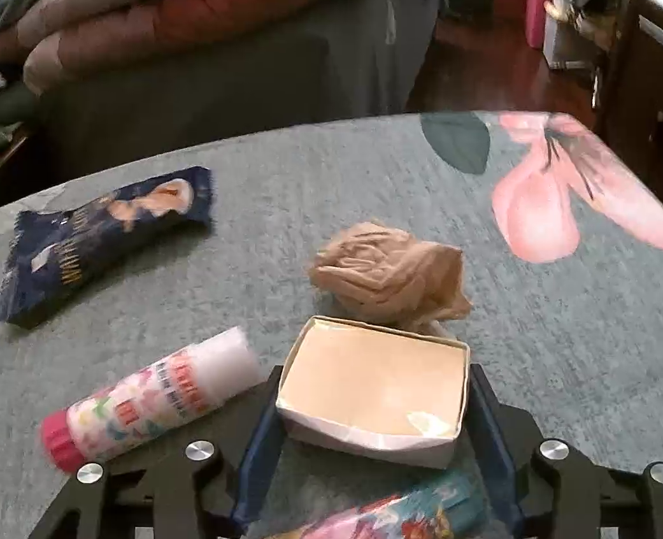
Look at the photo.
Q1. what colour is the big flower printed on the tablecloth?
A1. pink

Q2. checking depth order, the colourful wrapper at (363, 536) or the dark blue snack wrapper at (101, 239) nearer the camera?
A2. The colourful wrapper is nearer the lens.

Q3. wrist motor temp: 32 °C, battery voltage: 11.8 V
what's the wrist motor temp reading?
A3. 32 °C

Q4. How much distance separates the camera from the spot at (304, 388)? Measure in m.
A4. It's 0.105 metres away.

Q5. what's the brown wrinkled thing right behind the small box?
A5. a crumpled piece of brown paper

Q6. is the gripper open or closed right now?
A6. It's open, with the fingers apart on either side of a small box.

